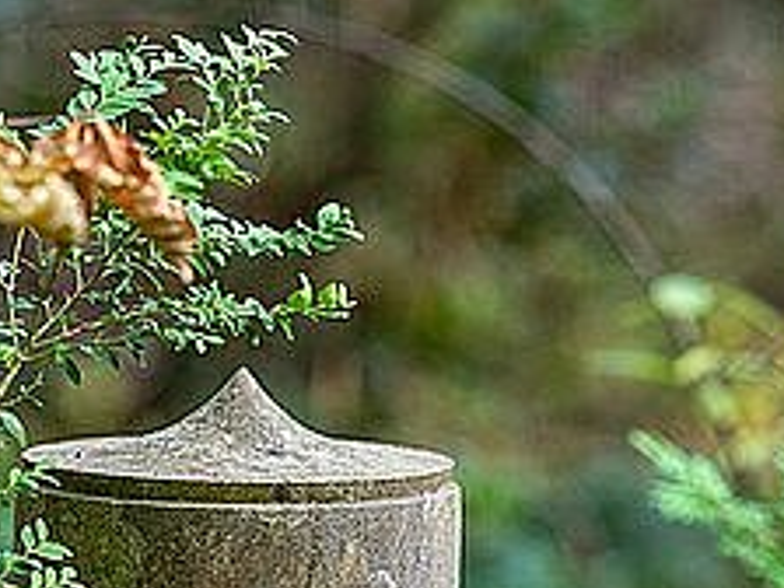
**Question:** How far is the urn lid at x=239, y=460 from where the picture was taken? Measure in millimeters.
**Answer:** The depth is 2517 mm.

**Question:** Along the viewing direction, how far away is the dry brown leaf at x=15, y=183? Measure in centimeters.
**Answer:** About 207.0 cm from the camera.

